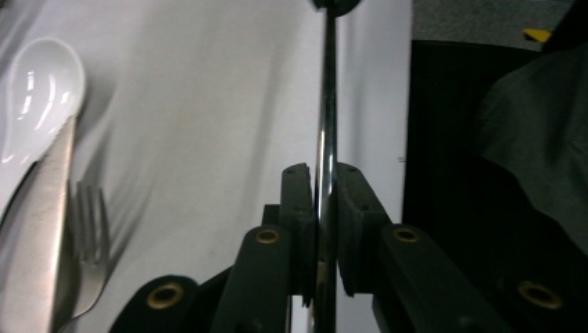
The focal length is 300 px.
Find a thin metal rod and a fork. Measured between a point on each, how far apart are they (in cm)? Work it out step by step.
Thin metal rod: pixel (325, 199), depth ~ 9.0 cm
Fork: pixel (89, 224), depth ~ 15.0 cm
Offset in the image plane ~ 11.4 cm
Depth offset = 15.0 - 9.0 = 6.0 cm
Total distance = sqrt(offset in the image plane**2 + depth offset**2) = sqrt(11.4**2 + 6.0**2) = 12.9 cm
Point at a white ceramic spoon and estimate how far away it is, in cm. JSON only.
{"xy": [46, 90], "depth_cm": 16.2}
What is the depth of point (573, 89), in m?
0.224
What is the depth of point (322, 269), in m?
0.081
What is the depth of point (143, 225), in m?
0.150
